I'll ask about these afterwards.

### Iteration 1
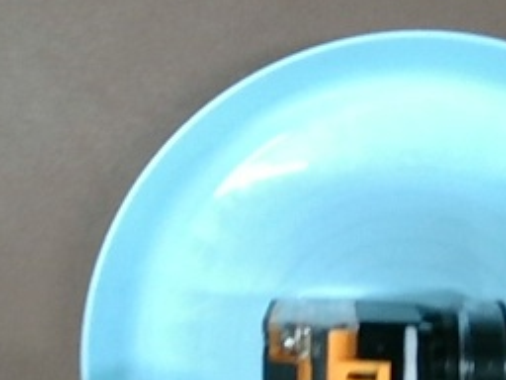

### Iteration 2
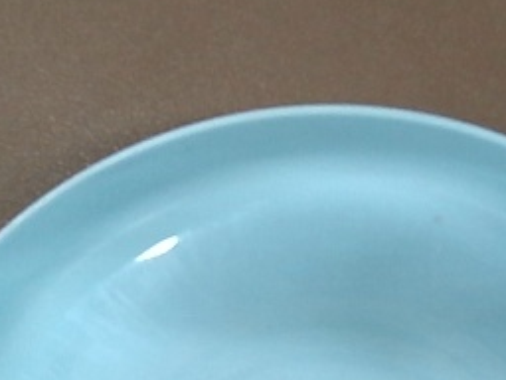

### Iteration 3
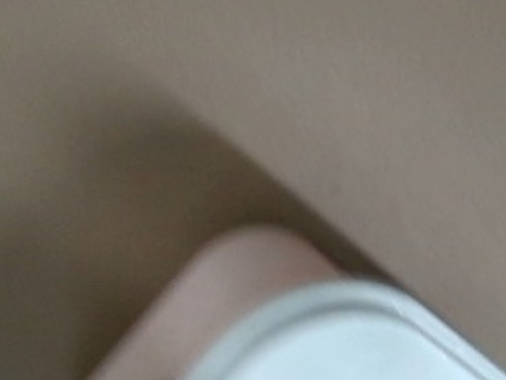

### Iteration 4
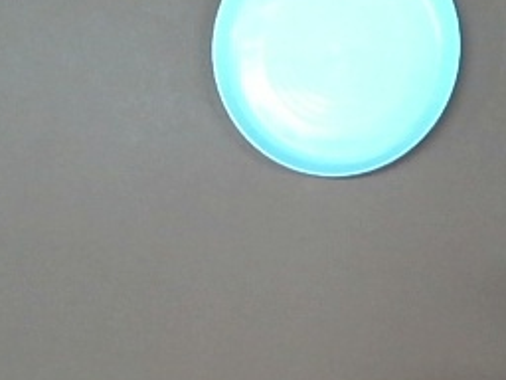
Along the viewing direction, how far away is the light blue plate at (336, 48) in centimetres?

~59.9 centimetres

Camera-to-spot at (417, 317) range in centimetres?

~59.9 centimetres

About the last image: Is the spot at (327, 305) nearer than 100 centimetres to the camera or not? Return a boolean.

true

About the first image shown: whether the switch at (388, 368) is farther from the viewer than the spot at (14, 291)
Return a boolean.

false

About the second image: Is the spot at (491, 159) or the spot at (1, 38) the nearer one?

the spot at (491, 159)

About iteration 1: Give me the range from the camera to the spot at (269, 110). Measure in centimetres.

~21.6 centimetres

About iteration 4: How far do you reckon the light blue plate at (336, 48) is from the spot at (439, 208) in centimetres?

~14.6 centimetres

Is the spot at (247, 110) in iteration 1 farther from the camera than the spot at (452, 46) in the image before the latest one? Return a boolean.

false

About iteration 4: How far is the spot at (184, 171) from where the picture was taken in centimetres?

~63.1 centimetres

